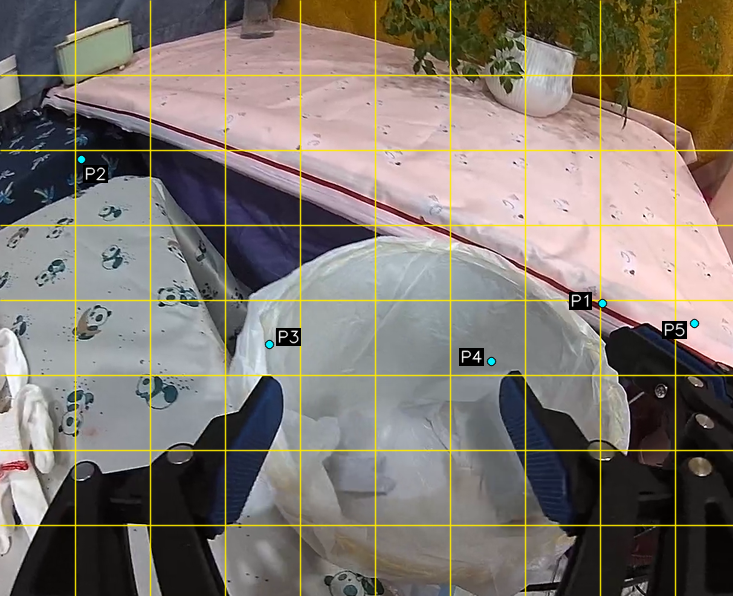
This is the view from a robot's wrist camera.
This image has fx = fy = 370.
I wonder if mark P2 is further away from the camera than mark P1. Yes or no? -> yes
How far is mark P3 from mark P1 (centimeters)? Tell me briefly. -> I'd say 25.3 centimeters.
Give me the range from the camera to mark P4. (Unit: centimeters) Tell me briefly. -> It's 34.2 centimeters away.
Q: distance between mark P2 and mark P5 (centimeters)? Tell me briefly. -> That's roughly 93.0 centimeters.
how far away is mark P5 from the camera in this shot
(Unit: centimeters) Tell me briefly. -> That's 23.3 centimeters.
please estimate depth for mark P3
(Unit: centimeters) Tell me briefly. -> The depth is 21.6 centimeters.
